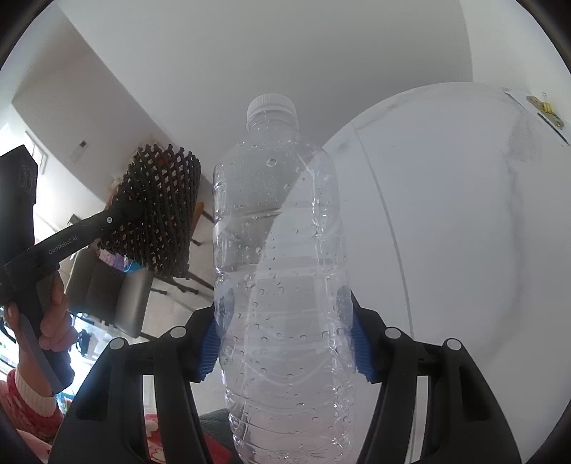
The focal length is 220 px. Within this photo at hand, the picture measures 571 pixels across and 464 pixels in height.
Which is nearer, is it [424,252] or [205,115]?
[424,252]

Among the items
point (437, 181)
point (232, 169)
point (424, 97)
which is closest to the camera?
point (232, 169)

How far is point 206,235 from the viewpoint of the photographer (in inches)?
70.85

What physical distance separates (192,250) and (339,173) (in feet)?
5.426

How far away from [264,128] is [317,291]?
0.091 meters

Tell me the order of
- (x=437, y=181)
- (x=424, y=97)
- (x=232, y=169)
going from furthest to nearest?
(x=424, y=97) > (x=437, y=181) > (x=232, y=169)

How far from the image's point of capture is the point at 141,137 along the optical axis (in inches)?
72.15

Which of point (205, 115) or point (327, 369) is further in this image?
point (205, 115)

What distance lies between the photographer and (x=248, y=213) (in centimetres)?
8.6

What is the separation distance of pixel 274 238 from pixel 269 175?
2.8cm

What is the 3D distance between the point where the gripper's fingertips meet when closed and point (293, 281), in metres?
0.055

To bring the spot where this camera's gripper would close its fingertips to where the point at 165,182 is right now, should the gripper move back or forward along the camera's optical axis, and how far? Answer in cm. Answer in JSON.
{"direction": "forward", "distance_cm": 5.4}

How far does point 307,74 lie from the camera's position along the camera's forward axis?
772 mm

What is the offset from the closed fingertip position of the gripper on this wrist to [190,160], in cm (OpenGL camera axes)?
(-9.8, 11.3, -7.3)

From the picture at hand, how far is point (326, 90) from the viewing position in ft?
2.733

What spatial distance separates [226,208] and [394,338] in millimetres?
87

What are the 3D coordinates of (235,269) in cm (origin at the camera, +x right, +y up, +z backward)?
(-1.9, -1.3, -8.3)

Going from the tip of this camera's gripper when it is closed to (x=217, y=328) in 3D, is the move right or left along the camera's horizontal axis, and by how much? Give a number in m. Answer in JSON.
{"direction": "left", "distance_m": 0.029}

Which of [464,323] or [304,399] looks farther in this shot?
[464,323]

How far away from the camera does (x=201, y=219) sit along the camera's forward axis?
1.953 metres

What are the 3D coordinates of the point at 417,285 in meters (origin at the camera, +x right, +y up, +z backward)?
(0.179, -0.068, -0.253)

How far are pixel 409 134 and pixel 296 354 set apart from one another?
50.1cm

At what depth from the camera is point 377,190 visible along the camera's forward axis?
1.183ft

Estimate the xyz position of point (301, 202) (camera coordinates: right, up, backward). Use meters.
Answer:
(0.006, 0.013, -0.086)

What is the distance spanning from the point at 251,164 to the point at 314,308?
0.219 ft

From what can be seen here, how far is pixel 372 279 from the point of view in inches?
11.36

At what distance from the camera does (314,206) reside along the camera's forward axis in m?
0.087
